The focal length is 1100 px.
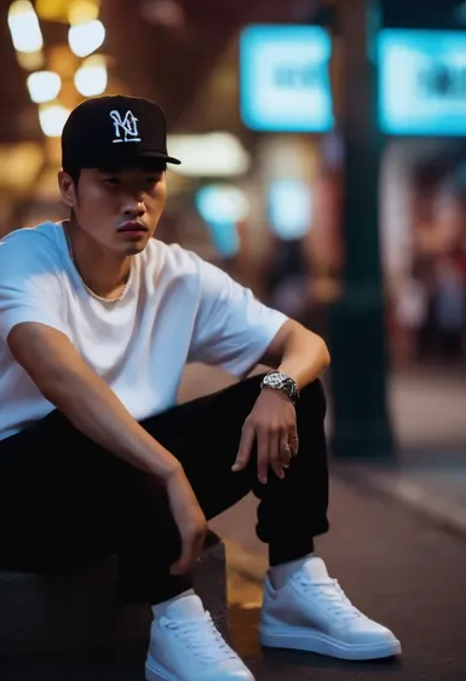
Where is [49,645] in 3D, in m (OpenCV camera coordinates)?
(-0.51, 0.84, 3.05)

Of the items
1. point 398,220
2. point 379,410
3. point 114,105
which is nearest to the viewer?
point 114,105

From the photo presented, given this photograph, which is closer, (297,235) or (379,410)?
(379,410)

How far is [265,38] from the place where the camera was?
9606 millimetres

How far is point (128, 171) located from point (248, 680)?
1.30m

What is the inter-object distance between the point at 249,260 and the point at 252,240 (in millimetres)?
1046

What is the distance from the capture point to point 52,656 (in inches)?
120

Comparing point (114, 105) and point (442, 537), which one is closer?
point (114, 105)

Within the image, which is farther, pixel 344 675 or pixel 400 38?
pixel 400 38

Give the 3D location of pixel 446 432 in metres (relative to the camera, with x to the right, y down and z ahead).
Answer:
(1.60, 0.69, 8.31)

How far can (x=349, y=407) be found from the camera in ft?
23.2

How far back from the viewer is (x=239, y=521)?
517 centimetres

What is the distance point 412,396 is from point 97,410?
8.57 m

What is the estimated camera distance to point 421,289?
14.3 metres

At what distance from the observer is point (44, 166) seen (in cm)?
2049

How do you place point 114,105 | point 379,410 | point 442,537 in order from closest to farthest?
point 114,105 < point 442,537 < point 379,410

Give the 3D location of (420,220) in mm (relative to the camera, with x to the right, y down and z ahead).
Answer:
(3098, -1979, 18206)

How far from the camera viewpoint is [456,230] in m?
17.1

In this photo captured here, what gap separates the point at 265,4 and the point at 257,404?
700 centimetres

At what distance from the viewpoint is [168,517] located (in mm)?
2646

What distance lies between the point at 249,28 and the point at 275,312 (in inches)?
270

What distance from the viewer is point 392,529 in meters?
5.01

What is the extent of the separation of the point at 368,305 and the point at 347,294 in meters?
0.16
